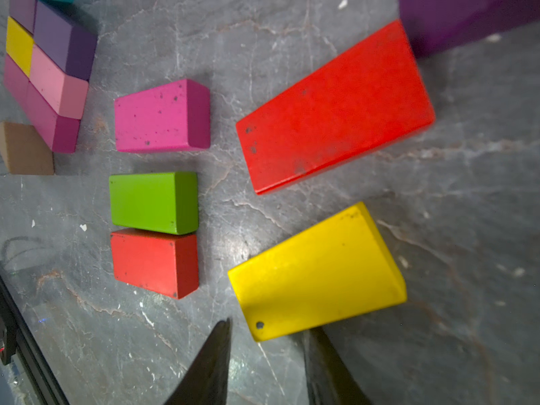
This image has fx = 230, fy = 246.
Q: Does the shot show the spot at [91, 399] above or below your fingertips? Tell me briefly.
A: In the shot, the spot at [91, 399] is below the fingertips.
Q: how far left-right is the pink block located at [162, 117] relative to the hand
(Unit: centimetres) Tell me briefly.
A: 5.2cm to the left, more or less.
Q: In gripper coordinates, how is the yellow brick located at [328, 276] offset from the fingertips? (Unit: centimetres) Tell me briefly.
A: Go 2.0cm to the right, 3.2cm up and 0.4cm back.
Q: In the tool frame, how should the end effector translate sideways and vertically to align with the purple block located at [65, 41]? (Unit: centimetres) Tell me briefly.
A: Move 13.8cm to the left and 11.0cm up.
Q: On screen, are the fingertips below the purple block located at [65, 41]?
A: Yes.
